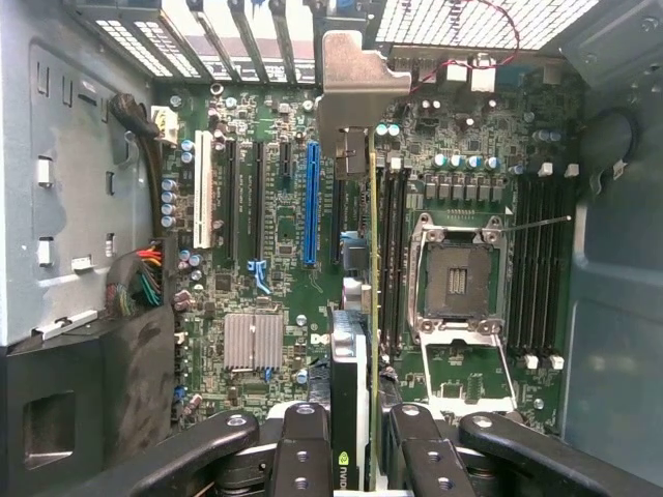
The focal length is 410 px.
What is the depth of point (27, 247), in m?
0.18
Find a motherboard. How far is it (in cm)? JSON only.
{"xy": [472, 166], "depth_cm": 31.0}
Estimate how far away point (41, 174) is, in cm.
19.1
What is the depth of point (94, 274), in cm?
23.8
